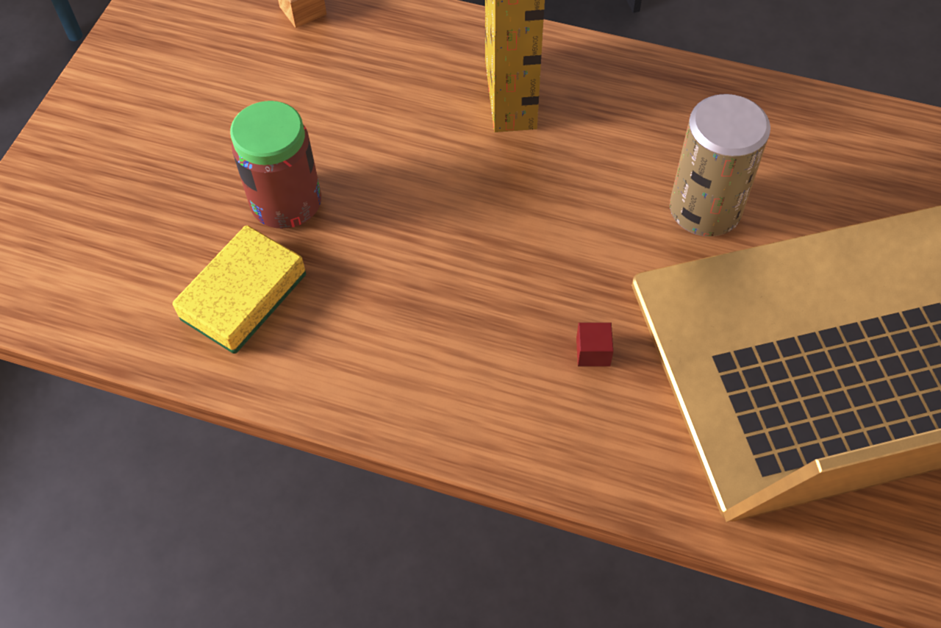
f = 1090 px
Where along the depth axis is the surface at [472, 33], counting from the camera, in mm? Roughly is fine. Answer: 1115
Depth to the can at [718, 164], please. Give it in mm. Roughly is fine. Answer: 891
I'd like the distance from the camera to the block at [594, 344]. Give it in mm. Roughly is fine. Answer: 895
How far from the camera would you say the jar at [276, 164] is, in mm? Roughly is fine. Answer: 915
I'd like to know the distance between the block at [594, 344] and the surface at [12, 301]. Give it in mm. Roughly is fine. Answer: 511
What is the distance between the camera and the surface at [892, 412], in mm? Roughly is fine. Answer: 875
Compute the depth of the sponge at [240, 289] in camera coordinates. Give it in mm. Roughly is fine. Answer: 926
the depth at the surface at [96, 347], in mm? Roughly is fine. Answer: 932
